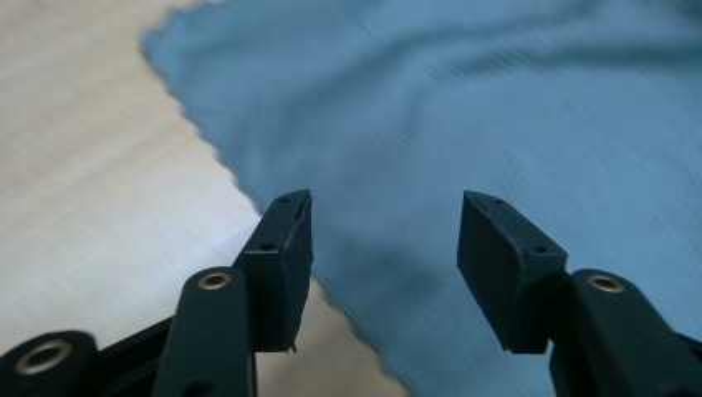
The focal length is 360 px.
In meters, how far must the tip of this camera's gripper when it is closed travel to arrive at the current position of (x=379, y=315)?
0.031

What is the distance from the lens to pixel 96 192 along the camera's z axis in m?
0.133

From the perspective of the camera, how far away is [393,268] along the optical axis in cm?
12.4

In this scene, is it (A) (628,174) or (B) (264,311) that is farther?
(A) (628,174)

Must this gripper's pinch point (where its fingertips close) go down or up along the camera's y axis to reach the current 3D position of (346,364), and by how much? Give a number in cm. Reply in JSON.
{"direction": "down", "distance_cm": 4.5}

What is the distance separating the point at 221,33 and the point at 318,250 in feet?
0.366

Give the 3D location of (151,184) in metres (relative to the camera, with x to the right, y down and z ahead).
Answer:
(-0.075, -0.005, 0.135)

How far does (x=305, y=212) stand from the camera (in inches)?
3.59

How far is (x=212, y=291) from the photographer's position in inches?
2.47

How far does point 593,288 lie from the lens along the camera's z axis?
0.062 m

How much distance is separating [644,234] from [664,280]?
17mm

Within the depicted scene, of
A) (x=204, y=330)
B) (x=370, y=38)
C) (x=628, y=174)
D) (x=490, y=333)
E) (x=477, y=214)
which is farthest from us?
(x=370, y=38)

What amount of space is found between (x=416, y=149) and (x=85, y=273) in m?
0.127

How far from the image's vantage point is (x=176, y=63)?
0.157 meters

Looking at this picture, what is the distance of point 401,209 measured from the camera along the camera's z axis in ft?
0.433

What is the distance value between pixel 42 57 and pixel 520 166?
8.21 inches

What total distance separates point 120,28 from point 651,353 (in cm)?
21.2

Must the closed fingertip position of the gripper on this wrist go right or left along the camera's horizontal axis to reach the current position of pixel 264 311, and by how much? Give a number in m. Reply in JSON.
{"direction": "left", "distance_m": 0.027}

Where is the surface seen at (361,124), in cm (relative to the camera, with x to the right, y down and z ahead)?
(0.4, -3.0, 14.5)

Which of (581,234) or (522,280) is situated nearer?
(522,280)

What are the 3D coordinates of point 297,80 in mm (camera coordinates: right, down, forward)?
(-23, -51, 154)

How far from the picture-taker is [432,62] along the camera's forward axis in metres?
0.158

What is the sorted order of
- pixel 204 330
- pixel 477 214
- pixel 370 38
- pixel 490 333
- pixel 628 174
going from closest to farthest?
pixel 204 330
pixel 477 214
pixel 490 333
pixel 628 174
pixel 370 38

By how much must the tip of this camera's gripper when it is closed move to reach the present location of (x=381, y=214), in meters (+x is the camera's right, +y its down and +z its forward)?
(0.001, -0.002, 0.018)

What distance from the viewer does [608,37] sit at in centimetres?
16.4

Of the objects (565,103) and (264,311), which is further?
(565,103)

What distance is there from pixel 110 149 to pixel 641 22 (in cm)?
24.1
